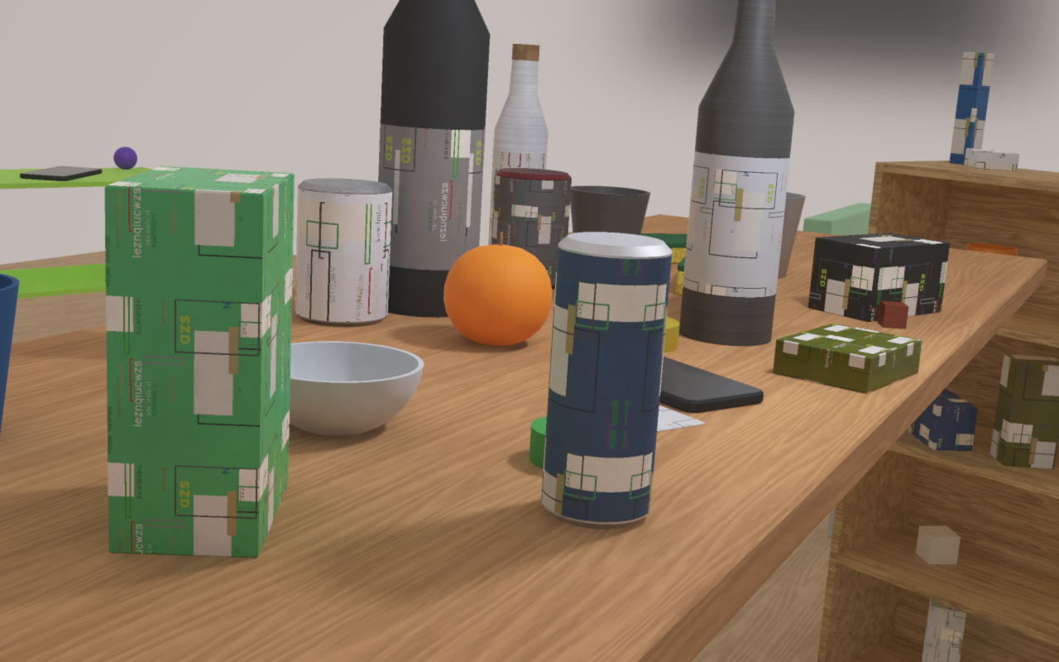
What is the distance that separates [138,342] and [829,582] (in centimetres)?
198.3

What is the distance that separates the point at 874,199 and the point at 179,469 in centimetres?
181.5

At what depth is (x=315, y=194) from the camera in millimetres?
959

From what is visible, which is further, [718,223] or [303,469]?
[718,223]

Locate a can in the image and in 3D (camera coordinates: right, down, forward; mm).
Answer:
[605,378], at (34, 22, 565)

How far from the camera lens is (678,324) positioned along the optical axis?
0.973m

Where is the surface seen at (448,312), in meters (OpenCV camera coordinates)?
(-0.060, -0.014, 0.935)

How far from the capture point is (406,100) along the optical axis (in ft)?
3.292

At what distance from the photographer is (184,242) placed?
0.497 meters

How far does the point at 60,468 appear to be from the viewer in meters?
0.622

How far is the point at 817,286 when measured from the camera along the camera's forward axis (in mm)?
1173

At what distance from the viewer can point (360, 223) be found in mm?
963

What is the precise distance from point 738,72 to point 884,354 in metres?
0.250

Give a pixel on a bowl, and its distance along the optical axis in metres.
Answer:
(349, 398), 0.672 metres

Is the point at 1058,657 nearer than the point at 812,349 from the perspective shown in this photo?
No

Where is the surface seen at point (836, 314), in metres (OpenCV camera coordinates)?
(0.285, -0.016, 1.159)

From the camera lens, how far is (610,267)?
0.555 meters

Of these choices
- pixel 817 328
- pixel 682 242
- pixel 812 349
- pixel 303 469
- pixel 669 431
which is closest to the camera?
pixel 303 469

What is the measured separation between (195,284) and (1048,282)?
199.5 cm
